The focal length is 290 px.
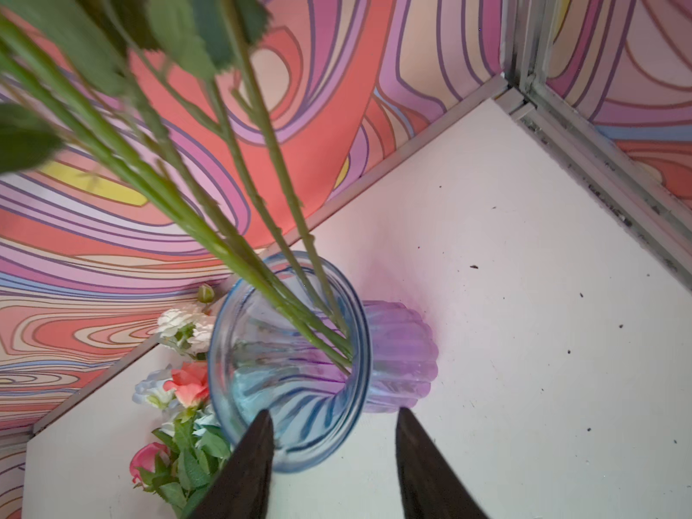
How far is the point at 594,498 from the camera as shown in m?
0.249

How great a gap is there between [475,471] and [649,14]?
386mm

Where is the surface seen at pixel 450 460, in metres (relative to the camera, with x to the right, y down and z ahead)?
(0.102, 0.186, 0.294)

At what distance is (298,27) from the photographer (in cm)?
25.8

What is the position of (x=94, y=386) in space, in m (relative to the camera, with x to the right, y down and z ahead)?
(-0.541, 0.255, 0.591)

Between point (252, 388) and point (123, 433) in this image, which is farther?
point (123, 433)

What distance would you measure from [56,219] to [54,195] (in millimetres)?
34

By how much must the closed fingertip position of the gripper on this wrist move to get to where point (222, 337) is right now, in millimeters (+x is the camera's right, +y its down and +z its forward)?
(-64, -8, 69)

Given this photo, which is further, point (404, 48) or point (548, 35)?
point (548, 35)

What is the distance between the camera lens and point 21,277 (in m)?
0.341

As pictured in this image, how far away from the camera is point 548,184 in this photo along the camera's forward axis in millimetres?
320

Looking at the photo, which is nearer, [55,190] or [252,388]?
[252,388]

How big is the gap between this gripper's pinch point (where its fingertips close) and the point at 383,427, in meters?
0.267

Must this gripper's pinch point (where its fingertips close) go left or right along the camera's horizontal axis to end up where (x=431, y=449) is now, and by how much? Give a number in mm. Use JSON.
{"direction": "right", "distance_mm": 28}

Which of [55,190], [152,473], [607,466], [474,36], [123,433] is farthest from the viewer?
[123,433]

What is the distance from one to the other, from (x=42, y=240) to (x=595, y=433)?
58.7 cm

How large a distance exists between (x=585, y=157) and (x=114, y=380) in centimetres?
81.6

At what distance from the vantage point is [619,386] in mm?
260

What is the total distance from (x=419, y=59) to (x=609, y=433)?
377mm

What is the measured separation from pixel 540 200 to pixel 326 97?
0.252 m

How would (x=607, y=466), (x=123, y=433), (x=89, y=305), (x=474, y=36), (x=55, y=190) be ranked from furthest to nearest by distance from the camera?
1. (x=123, y=433)
2. (x=89, y=305)
3. (x=474, y=36)
4. (x=55, y=190)
5. (x=607, y=466)

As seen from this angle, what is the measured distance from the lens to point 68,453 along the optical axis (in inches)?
21.69

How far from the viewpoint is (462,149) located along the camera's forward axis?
369mm

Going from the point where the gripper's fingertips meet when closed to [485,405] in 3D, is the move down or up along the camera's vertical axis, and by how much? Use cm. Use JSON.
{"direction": "down", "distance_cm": 8.3}

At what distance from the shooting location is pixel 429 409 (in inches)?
12.28

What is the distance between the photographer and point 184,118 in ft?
0.907

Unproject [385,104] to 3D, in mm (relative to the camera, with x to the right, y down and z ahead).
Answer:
(47, -178, 358)
